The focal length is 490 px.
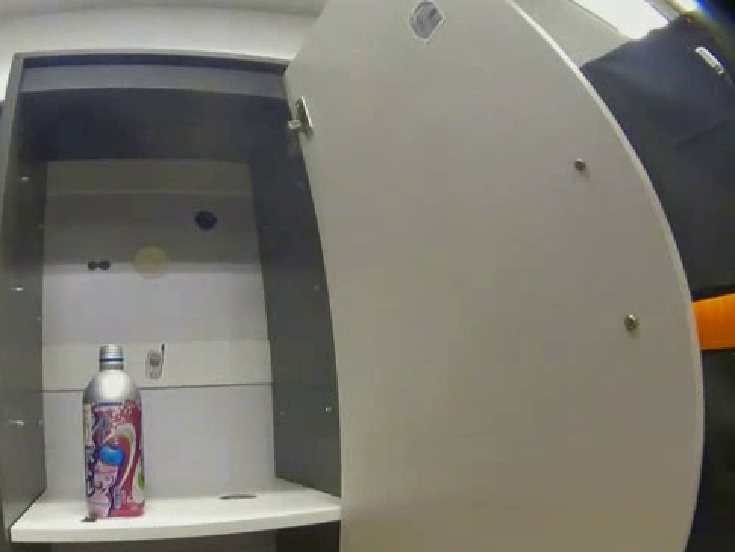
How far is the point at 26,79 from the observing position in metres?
0.44

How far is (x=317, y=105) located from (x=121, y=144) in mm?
332

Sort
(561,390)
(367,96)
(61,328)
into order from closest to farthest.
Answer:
1. (561,390)
2. (367,96)
3. (61,328)

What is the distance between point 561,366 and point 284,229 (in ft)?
1.56

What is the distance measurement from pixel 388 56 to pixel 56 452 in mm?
695

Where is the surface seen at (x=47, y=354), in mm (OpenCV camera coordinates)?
(-446, 115, 565)

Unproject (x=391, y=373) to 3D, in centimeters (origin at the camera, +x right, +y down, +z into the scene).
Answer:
(2.3, 9.5, 42.5)

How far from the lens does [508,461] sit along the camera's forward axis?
0.30 meters

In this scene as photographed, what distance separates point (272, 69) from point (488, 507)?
0.61 m

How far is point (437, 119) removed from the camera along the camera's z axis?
14.94 inches

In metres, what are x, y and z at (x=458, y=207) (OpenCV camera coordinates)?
(0.073, -0.060, 0.367)

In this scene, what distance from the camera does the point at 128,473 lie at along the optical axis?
382 millimetres

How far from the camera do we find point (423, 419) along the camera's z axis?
0.38 meters

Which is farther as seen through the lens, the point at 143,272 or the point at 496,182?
the point at 143,272

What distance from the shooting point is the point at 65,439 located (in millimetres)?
538

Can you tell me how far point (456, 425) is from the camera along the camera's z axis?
349 millimetres

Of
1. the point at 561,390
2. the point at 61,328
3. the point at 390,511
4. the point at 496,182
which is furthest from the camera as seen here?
the point at 61,328

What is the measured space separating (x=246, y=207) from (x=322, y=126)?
32.2cm

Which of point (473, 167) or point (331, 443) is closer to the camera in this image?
point (473, 167)

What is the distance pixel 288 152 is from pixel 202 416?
1.478 feet

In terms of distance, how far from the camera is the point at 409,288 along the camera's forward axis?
41.4 centimetres

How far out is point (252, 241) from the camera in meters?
0.79
